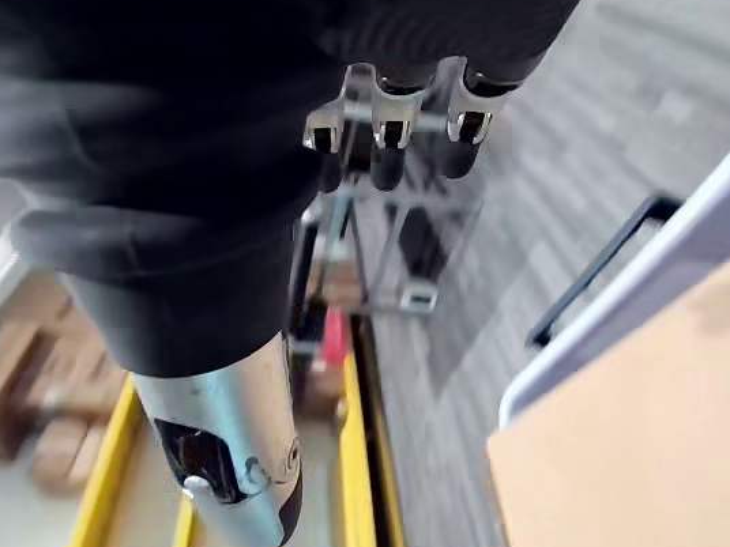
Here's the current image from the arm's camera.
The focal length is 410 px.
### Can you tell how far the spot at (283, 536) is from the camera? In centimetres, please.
Around 12.6 centimetres

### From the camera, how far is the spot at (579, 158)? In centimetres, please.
Around 110.5 centimetres

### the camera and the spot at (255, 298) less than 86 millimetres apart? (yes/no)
Yes

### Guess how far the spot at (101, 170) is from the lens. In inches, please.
Around 1.7 inches

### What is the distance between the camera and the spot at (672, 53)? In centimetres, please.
Around 88.6 centimetres

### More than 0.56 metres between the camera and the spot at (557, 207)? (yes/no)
Yes

